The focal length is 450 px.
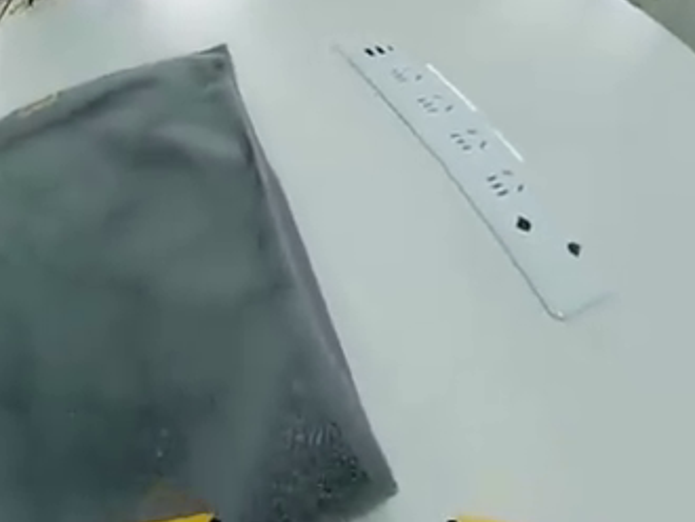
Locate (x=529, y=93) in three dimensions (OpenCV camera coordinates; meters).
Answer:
(0.149, -0.141, 0.326)

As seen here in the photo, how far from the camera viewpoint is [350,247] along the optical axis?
22.8cm

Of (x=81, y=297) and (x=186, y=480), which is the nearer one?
(x=186, y=480)

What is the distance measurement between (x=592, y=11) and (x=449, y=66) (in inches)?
14.52

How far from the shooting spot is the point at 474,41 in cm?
37.2

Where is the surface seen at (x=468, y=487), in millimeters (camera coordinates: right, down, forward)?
(52, 92, 163)

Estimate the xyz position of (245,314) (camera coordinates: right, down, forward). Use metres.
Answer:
(-0.047, 0.024, 0.202)

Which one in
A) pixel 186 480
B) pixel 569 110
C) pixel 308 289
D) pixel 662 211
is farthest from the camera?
pixel 569 110

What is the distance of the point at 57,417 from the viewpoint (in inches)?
6.49

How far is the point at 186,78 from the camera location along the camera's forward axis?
1.031 feet

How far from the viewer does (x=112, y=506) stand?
146 millimetres

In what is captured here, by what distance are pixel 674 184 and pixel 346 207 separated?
0.892 ft

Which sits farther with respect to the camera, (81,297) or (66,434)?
(81,297)

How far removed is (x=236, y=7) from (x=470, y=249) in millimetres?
356

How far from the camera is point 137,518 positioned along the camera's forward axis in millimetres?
144

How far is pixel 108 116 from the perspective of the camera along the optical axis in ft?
0.947

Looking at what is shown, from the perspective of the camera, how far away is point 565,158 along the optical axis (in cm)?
28.2

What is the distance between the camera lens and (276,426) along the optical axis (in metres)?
0.173

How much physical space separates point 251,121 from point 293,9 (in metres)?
0.194

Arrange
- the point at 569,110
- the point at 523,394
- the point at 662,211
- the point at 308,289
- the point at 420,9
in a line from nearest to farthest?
the point at 523,394 < the point at 308,289 < the point at 662,211 < the point at 569,110 < the point at 420,9

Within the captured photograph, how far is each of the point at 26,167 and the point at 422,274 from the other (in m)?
0.286

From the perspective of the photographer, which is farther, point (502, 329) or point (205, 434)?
point (502, 329)

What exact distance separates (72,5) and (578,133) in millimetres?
628
